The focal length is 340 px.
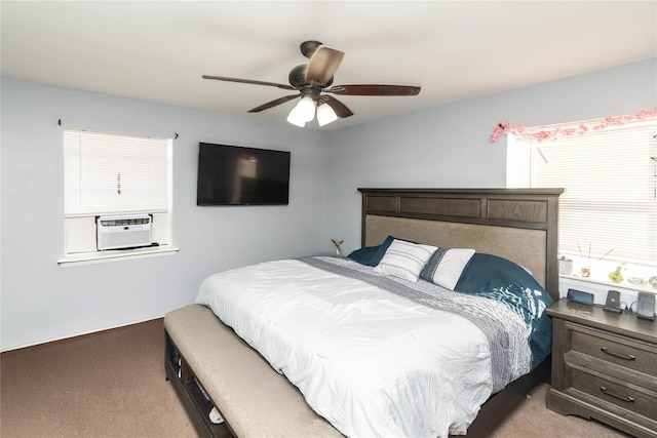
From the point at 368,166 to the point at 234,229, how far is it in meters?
1.93

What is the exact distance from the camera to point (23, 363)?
111 inches

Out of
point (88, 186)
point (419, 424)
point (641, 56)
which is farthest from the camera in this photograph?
point (88, 186)

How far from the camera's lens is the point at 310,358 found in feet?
5.41

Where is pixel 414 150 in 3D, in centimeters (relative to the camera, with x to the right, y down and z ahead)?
(99, -79, 387)

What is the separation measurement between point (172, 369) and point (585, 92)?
3.77 m

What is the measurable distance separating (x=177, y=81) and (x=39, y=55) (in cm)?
92

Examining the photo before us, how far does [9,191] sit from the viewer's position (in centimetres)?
297

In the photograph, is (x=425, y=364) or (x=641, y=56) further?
(x=641, y=56)

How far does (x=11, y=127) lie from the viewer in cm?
295

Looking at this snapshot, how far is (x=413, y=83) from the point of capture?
2873mm

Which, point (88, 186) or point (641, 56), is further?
point (88, 186)

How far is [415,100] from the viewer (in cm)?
337

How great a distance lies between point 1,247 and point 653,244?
5208mm

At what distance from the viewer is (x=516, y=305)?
238 centimetres

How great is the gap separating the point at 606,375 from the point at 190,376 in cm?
273

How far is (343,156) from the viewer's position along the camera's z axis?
16.0 ft

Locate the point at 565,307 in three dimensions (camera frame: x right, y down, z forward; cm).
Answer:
(173, 65, 246)

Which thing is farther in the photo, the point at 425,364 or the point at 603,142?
the point at 603,142

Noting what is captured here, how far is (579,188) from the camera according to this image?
271 cm

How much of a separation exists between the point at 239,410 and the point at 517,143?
3064 millimetres

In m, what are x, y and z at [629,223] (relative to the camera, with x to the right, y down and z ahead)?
(2.21, 0.03, 2.47)

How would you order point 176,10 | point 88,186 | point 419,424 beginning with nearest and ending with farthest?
1. point 419,424
2. point 176,10
3. point 88,186
